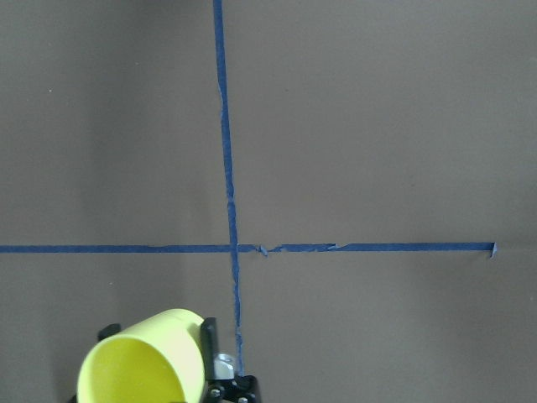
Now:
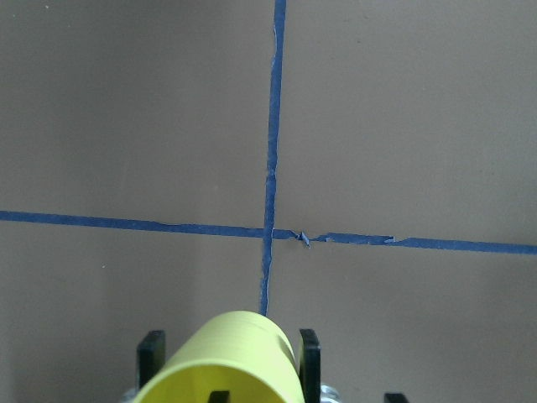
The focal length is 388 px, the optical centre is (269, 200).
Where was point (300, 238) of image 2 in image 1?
[260, 250]
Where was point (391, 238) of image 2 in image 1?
[334, 245]
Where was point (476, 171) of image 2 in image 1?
[398, 184]
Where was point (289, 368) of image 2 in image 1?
[191, 343]
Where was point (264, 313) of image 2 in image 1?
[238, 313]
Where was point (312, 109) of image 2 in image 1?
[257, 147]
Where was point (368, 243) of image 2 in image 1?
[316, 250]
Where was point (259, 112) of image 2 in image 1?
[216, 153]
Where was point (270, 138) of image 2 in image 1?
[227, 173]
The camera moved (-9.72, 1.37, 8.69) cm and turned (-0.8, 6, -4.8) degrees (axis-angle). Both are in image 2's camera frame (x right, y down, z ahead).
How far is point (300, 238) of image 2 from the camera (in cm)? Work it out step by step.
Match in image 1: (260, 250)
Lens distortion: small
With the camera's turn undone = (260, 250) rotated by (0.8, -6, 4.8) degrees = (215, 242)
Shift in x = 215 - 300 = -85 px
Pixels from centre = 215 - 269 = -54 px
Depth = (focal length * move right - pixels from centre * move ahead) / shift = (388 * (-9.72) - (-54) * 8.69) / (-85) = (-3771.36 - (-469.26)) / (-85) = -3302.1 / (-85) = 38.8 cm
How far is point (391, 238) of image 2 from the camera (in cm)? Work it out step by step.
Match in image 1: (334, 245)
Lens distortion: small
With the camera's turn undone = (334, 245) rotated by (0.8, -6, 4.8) degrees = (289, 243)
Shift in x = 289 - 391 = -102 px
Pixels from centre = 289 - 269 = 20 px
Depth = (focal length * move right - pixels from centre * move ahead) / shift = (388 * (-9.72) - 20 * 8.69) / (-102) = (-3771.36 - 173.8) / (-102) = -3945.16 / (-102) = 38.7 cm
